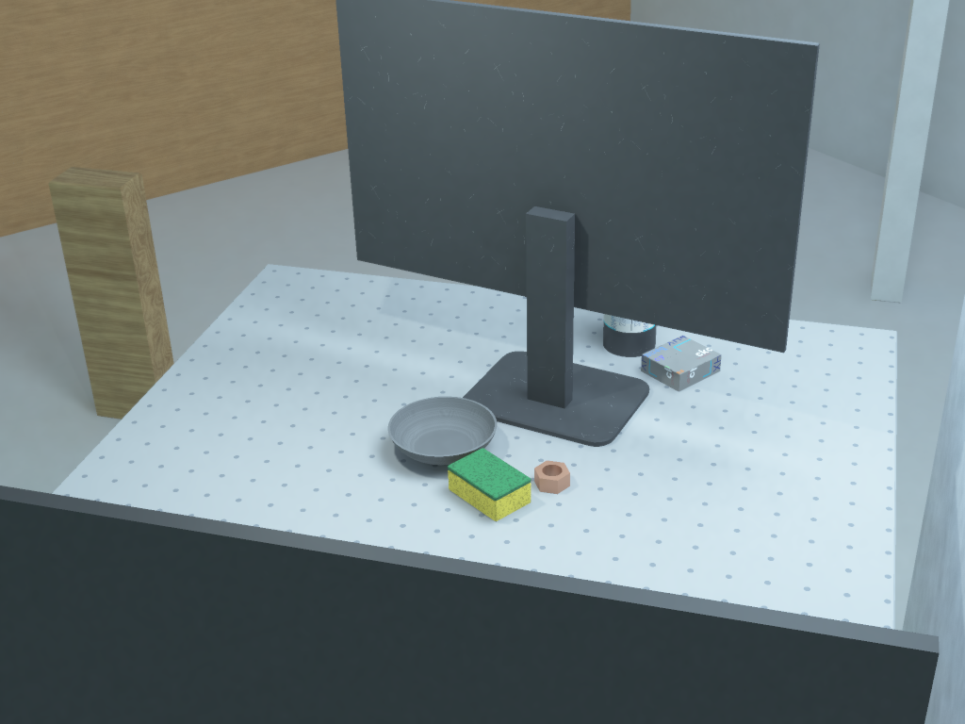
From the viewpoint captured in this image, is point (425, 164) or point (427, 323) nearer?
point (425, 164)

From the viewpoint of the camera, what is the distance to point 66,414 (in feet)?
11.095

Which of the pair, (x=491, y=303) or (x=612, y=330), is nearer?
(x=612, y=330)

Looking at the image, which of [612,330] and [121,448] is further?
[612,330]

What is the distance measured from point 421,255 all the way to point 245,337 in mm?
342

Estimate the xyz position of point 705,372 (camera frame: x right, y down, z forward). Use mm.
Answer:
(306, 15, 1771)

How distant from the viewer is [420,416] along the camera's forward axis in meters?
1.678

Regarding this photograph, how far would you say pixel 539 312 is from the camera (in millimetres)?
1648

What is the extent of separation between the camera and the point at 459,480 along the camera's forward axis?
154.0cm

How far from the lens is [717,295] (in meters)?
1.545

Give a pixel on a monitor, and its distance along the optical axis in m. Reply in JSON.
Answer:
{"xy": [579, 180], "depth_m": 1.561}

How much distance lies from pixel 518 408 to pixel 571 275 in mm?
201

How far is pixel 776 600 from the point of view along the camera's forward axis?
138.3cm

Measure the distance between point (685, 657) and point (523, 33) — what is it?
76.0 centimetres

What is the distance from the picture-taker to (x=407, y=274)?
13.243ft

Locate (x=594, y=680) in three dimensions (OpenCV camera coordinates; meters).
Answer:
(0.100, 0.285, 1.156)

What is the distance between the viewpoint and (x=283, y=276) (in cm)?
208.1

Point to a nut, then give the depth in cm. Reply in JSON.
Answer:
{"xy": [551, 477], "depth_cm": 155.2}

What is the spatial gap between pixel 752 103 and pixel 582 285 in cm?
33.2
